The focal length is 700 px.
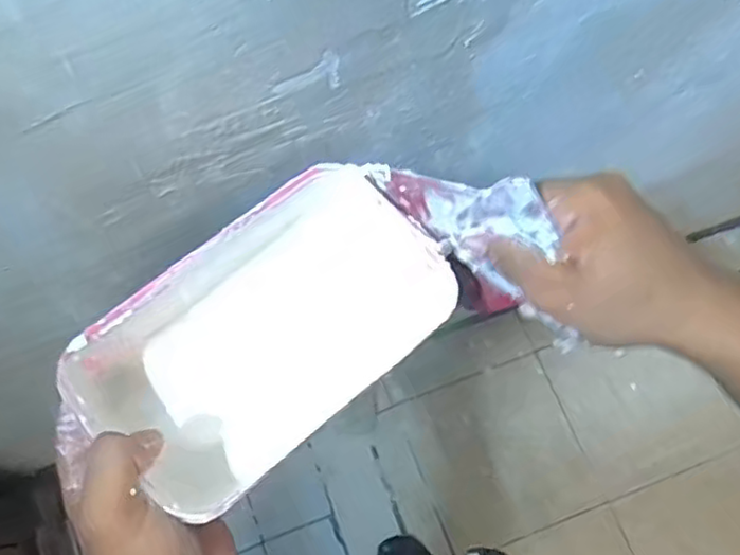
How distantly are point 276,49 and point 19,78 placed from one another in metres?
0.14

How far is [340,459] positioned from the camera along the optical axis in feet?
4.18

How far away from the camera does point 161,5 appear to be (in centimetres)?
32.7

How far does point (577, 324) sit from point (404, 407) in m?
1.02

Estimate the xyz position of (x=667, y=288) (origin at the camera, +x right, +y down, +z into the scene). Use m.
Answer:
(0.137, 0.005, 0.332)

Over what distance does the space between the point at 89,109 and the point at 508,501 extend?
3.720 feet

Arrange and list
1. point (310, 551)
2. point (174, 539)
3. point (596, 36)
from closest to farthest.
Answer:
point (174, 539) → point (596, 36) → point (310, 551)

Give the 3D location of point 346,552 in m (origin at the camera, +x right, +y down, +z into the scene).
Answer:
(-0.041, 0.481, 1.228)

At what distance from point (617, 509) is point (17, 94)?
48.39 inches

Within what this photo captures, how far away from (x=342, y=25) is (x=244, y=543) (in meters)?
1.01

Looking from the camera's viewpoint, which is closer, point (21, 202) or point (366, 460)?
point (21, 202)

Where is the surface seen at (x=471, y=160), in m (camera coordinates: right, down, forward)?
(0.091, -0.105, 0.639)

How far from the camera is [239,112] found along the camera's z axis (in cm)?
43.4

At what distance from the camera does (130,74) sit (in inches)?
14.35

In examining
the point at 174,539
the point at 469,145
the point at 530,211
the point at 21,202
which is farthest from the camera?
the point at 469,145

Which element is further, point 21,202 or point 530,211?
point 21,202

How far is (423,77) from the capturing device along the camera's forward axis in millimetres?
482

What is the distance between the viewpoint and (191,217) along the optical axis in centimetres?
56.4

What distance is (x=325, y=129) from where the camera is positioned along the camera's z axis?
1.619 feet

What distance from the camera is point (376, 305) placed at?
0.39m

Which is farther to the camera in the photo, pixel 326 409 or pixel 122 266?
pixel 122 266

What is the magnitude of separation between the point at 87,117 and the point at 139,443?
0.19m

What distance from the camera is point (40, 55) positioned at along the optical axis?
1.063 feet
